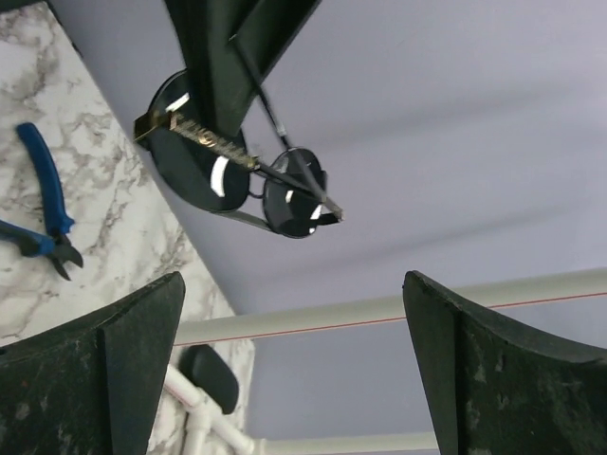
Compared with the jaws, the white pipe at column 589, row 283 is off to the right.
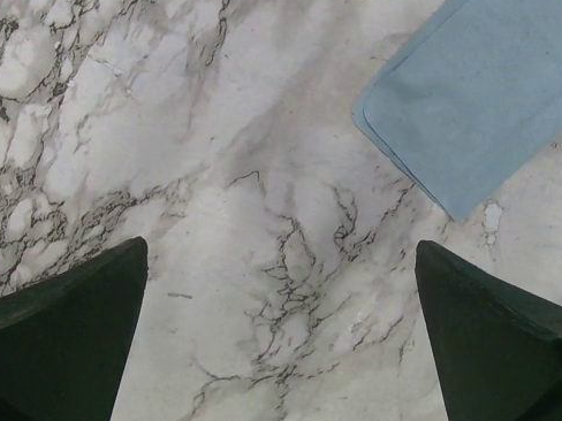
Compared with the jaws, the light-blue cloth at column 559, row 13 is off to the right.
